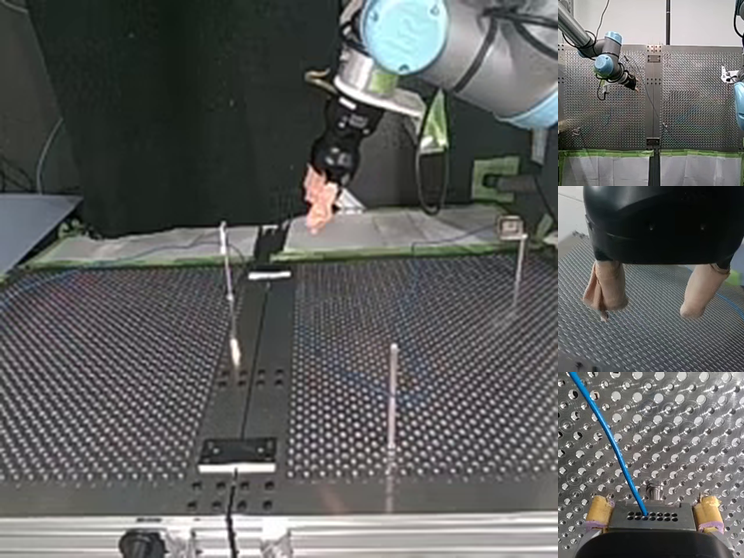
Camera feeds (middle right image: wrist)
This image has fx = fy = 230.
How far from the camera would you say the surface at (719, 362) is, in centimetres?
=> 56.1 cm
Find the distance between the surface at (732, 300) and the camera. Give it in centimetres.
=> 90.5 cm
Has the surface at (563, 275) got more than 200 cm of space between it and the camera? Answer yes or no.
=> no
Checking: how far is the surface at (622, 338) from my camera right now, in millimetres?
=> 524 mm
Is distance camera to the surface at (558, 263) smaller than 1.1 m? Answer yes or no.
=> yes
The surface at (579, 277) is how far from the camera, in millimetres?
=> 690 mm
